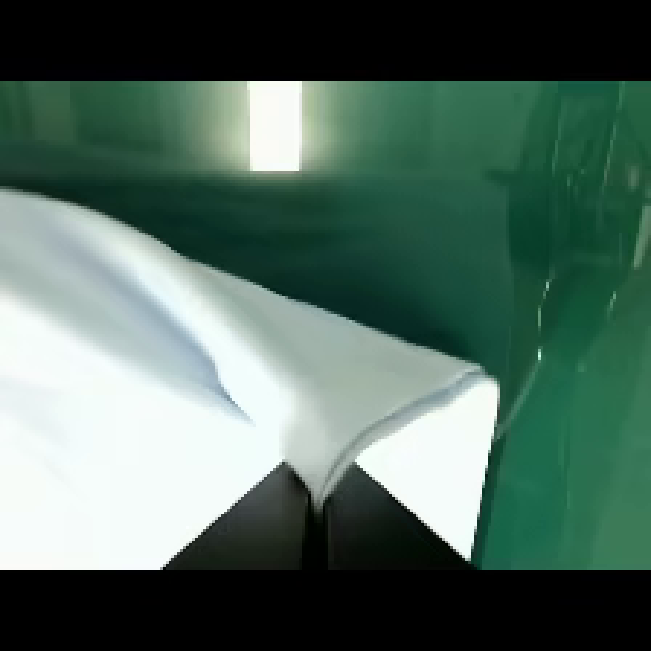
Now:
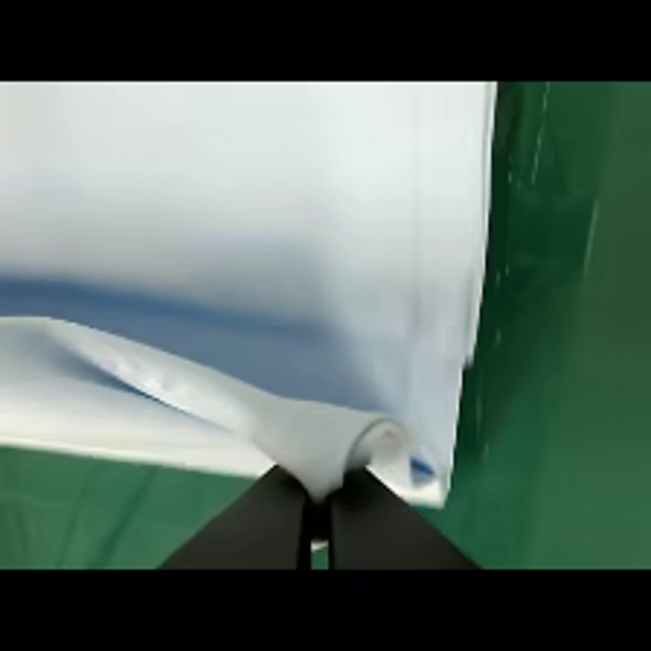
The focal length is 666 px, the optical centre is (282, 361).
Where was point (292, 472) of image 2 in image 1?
on the gripper
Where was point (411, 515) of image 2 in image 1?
on the gripper
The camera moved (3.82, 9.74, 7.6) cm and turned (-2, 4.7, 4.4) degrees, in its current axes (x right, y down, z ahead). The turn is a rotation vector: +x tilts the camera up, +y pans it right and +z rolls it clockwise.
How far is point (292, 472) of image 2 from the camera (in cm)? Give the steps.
Match in image 1: it moves with the camera, so can't triangulate
Depth by eye ≈ 14.2 cm
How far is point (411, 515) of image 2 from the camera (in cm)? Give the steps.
Match in image 1: it moves with the camera, so can't triangulate
Depth by eye ≈ 12.1 cm
